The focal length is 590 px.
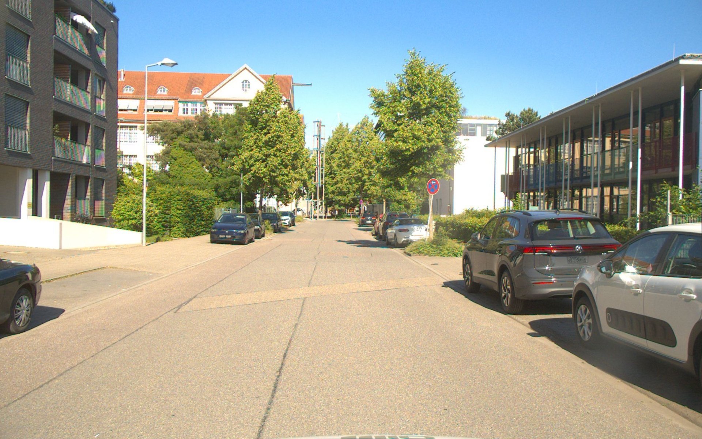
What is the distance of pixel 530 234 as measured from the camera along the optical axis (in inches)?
370

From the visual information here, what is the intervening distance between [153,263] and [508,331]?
12.3m

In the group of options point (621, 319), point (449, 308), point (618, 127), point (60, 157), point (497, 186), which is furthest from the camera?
point (497, 186)

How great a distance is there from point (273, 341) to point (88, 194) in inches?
1207

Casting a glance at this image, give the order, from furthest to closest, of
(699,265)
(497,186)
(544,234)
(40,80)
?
(497,186), (40,80), (544,234), (699,265)

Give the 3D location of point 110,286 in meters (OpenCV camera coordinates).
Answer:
(-5.18, 1.41, 12.40)

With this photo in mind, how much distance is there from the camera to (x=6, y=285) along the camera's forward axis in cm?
722

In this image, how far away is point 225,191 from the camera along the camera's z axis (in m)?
53.9

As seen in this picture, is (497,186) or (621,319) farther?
(497,186)

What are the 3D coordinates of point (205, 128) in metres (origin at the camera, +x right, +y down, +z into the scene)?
(-13.83, -7.61, 54.06)

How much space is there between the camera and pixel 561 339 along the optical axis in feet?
25.0

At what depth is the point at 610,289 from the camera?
6.62m

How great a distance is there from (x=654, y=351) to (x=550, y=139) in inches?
1533

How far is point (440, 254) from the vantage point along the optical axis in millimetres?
22197

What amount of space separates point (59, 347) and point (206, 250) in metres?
17.4

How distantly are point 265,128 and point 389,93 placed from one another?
62.1ft

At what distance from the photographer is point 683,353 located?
209 inches

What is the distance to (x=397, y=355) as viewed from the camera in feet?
21.8

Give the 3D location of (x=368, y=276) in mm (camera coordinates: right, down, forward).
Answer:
(310, 1476, 15163)

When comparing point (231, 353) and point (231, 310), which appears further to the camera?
point (231, 310)

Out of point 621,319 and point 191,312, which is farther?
point 191,312

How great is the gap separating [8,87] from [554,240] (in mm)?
24909

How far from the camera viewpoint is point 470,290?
41.1ft
